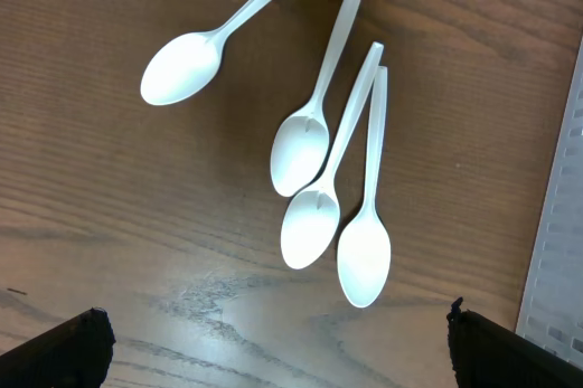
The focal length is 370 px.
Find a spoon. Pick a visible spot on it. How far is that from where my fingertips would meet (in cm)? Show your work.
Where the fingertips would meet: pixel (272, 330), depth ≈ 9.5 cm
Spoon: pixel (312, 214), depth ≈ 25.5 cm
Ahead = object depth − fingertip depth = 25.5 − 9.5 = 16.0 cm
Right of the fingertips ≈ 2.6 cm
Down from the fingertips ≈ -2.5 cm
Straight-line distance = √(ahead² + right² + down²) = √(16.0² + 2.6² + (-2.5)²) = 16.4 cm
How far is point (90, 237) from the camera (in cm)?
25.6
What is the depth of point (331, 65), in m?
0.256
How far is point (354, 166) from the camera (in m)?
0.261
